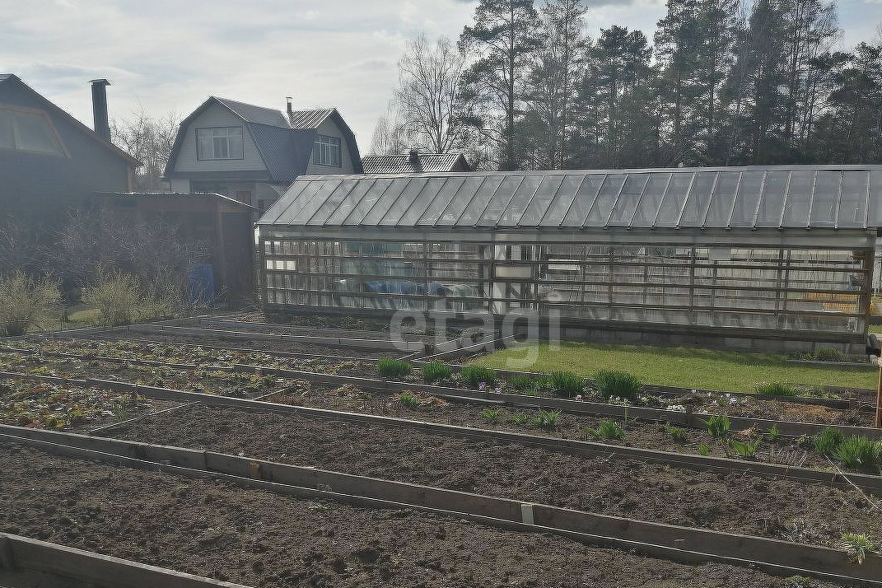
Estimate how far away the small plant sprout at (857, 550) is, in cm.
424.2
